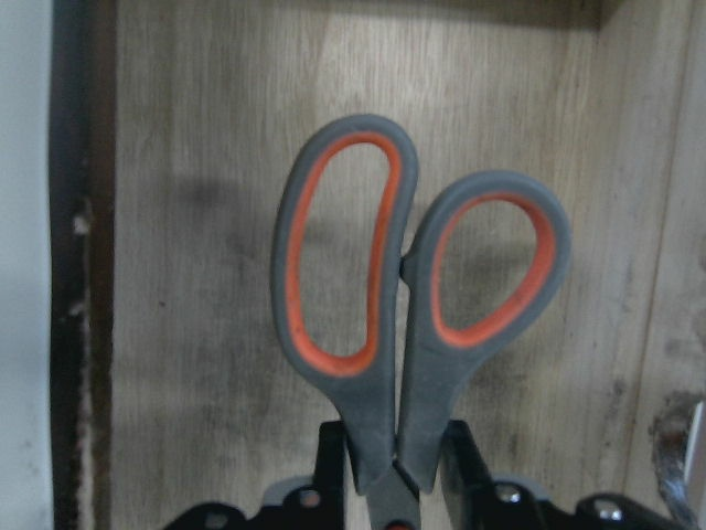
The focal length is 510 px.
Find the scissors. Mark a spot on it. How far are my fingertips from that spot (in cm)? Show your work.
Where the fingertips would meet: at (393, 451), depth ~ 16.0 cm
Scissors: at (393, 464), depth ~ 14.4 cm
Forward = object depth - fingertip depth = 14.4 - 16.0 = -1.6 cm
Right of the fingertips ~ -0.1 cm
Down from the fingertips ~ -0.2 cm
Distance = sqrt(forward**2 + right**2 + down**2) = sqrt((-1.6)**2 + (-0.1)**2 + (-0.2)**2) = 1.6 cm
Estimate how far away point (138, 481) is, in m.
0.207
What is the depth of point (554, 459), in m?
0.212
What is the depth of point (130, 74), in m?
0.179
